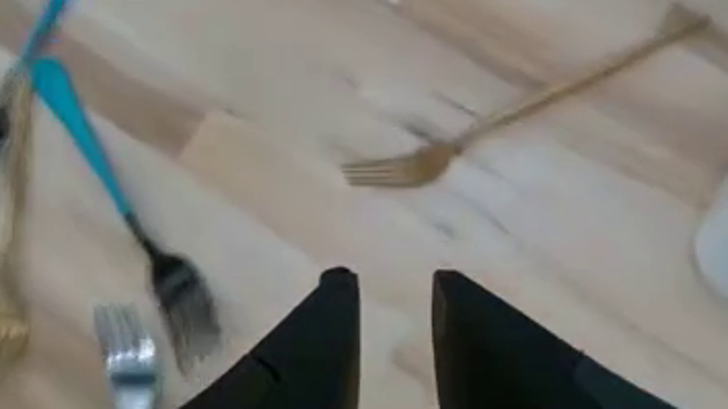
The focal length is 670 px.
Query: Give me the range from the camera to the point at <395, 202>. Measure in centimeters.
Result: Around 32.6 centimeters
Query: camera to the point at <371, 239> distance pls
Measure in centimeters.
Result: Around 32.5 centimeters
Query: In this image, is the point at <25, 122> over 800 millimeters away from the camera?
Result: No
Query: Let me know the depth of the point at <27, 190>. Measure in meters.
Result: Around 0.361 meters
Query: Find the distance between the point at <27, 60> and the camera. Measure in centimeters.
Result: Around 37.7 centimeters
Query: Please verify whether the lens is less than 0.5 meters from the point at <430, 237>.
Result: Yes
